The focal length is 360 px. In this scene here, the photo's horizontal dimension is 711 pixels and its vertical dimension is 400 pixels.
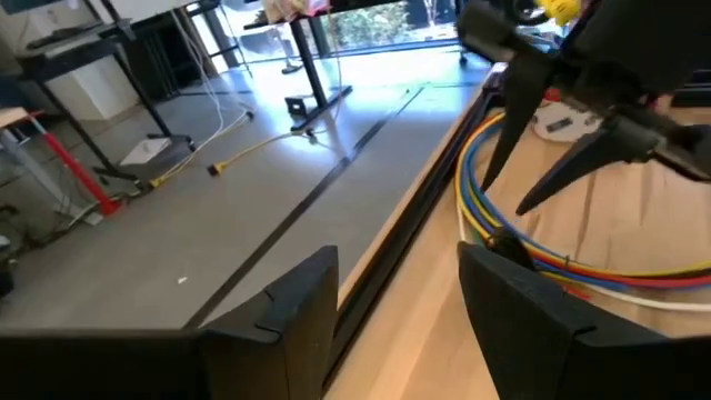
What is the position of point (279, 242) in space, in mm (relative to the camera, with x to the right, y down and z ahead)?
(-384, 190, 1740)

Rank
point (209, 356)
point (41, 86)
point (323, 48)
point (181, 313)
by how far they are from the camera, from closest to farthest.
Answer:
point (209, 356)
point (181, 313)
point (41, 86)
point (323, 48)

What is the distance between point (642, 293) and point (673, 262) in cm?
4.4

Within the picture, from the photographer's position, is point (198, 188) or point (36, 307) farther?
point (198, 188)

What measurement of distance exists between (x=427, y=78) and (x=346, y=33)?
1.161 m

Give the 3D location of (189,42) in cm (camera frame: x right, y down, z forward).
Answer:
(-183.3, -173.9, 385.4)

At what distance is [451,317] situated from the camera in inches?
11.45

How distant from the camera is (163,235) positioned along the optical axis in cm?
206.2

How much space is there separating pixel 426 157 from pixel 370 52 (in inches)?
83.85

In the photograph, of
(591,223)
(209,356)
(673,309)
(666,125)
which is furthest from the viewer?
(591,223)

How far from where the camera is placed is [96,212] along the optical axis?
8.173 feet

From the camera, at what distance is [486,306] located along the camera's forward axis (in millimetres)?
85

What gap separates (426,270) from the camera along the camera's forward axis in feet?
1.100

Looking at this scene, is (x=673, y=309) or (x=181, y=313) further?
(x=181, y=313)

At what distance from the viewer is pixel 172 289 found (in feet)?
5.446

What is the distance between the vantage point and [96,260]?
2.027 meters

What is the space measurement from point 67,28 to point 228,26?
2.013 m

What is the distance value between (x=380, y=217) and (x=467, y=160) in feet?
4.239

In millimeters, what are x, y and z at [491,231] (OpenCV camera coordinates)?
(124, 26, 335)

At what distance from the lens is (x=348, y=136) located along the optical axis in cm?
249.1

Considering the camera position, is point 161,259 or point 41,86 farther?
point 41,86

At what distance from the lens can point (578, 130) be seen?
0.411 m

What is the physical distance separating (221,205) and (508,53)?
214.4 centimetres
